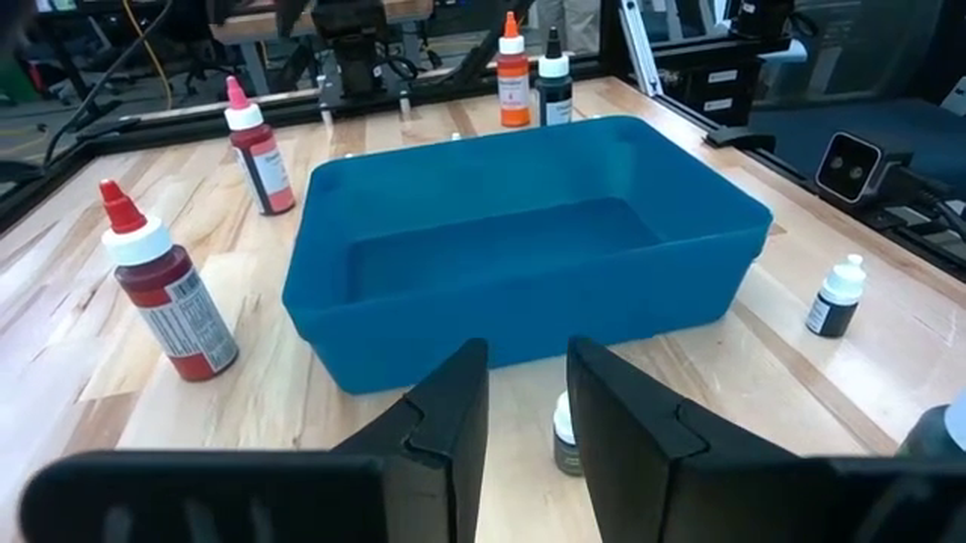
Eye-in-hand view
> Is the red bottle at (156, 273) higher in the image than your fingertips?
Yes.
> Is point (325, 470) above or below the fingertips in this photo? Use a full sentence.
In the photo, point (325, 470) is below the fingertips.
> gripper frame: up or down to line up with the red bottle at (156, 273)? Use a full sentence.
For pointing at the red bottle at (156, 273), the required vertical shift in the tool frame is down.
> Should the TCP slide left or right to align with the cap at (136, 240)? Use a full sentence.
To line up with the cap at (136, 240), the gripper must shift left.
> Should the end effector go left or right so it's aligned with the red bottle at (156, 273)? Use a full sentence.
The side of the gripper that the red bottle at (156, 273) is on is the left.
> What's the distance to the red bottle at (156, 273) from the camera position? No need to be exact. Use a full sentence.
Looking through the camera, the red bottle at (156, 273) is about 25 cm away.
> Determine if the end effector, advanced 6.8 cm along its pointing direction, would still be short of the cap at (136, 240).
Yes.
